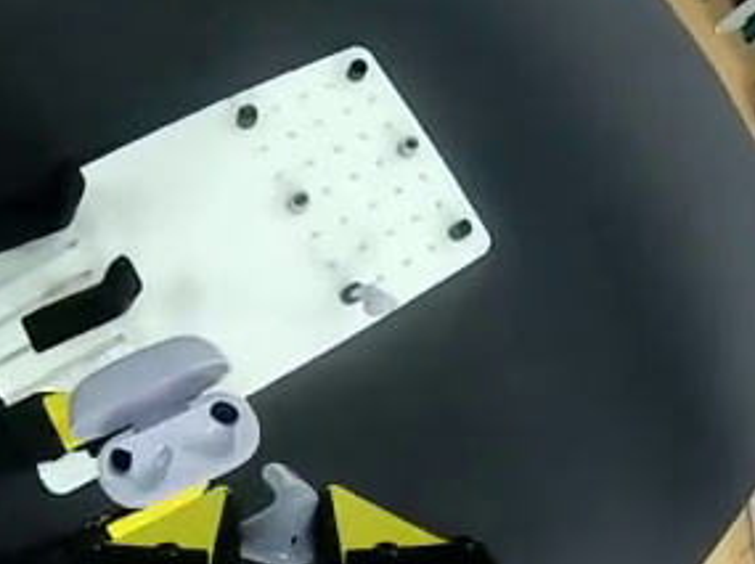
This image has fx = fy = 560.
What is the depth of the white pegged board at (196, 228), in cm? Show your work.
Physical size ~ 15.9 cm
Opposite edges: (144, 135), (279, 378)
Apparent size = sqrt((279 - 144)**2 + (378 - 135)**2) = 278 px
Depth = focal length * physical size / apparent size = 560 * 15.9 / 278 = 32.0 cm
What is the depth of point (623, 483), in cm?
33.0
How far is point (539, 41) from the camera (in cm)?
38.1
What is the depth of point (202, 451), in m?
0.154
